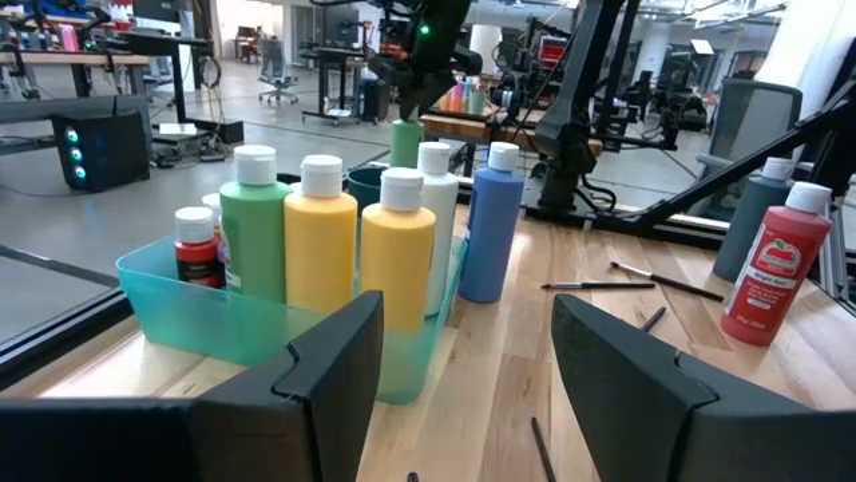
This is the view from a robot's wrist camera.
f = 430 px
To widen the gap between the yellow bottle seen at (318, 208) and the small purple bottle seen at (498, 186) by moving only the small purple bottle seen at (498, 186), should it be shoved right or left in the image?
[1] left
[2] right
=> [2]
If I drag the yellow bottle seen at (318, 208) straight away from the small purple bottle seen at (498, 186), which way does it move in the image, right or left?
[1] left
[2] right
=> [1]
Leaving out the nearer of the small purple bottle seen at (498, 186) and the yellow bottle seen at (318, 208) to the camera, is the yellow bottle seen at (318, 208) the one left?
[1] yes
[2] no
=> [2]
